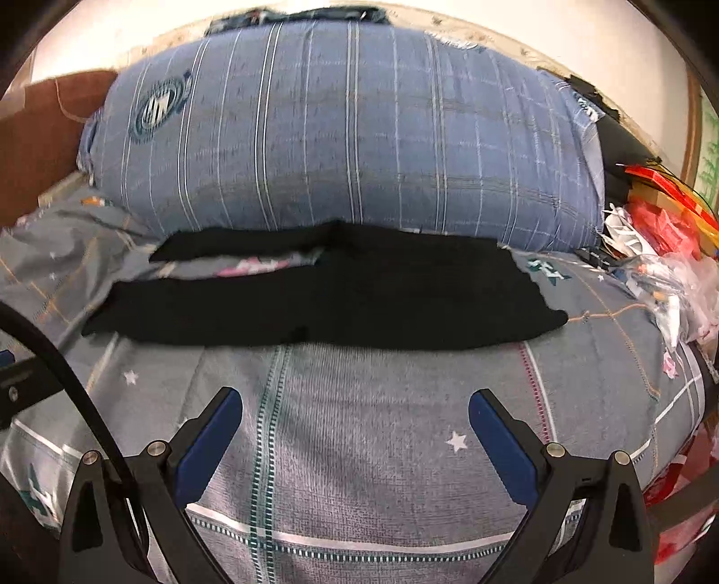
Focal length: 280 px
In the depth comparison of the point at (160, 344) and the point at (167, 190), the closer one is the point at (160, 344).
Seen from the camera, the point at (210, 95) lies at a depth of 34.7 centimeters.
The range from the camera to the point at (484, 458) is 17.1 centimeters.
Looking through the camera, the point at (192, 155) is about 38.7 centimeters away.
From the look of it, the point at (136, 207) is 40.4 centimeters from the camera.
The point at (472, 279) is at a depth of 31.3 centimeters.
As the crow flies, the point at (160, 344) to the point at (136, 207) is 39.1 centimeters.
